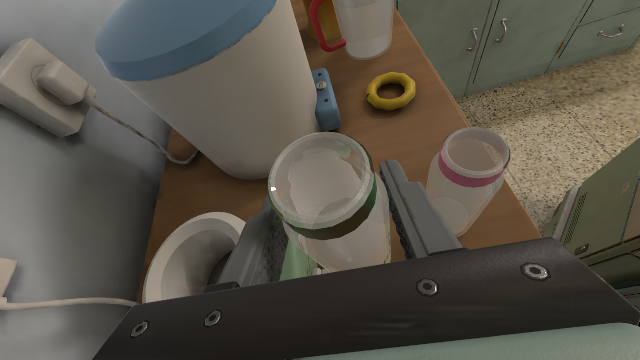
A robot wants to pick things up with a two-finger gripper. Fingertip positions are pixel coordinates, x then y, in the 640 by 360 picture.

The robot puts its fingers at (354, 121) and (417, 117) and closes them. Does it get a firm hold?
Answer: No

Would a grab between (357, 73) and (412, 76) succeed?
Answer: No

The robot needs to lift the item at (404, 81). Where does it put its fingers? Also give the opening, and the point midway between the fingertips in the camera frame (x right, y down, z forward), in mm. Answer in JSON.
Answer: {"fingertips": [[361, 97], [421, 91]], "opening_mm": 90, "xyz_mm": [109, -133, 402]}

